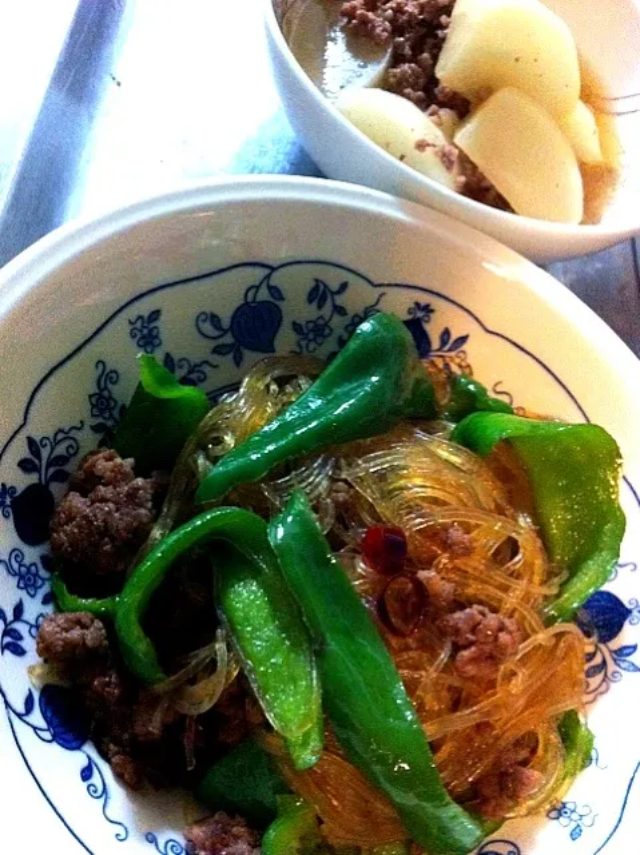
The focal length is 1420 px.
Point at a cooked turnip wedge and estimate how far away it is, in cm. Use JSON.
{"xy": [524, 156], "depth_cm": 35.6}
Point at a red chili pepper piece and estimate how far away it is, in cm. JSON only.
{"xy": [402, 604], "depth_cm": 30.1}
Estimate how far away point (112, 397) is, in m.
0.331
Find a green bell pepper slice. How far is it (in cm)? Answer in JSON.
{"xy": [246, 623], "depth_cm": 29.6}
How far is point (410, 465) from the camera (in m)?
0.321
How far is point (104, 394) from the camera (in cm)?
32.9
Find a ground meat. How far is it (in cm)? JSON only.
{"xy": [102, 517], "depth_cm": 30.7}
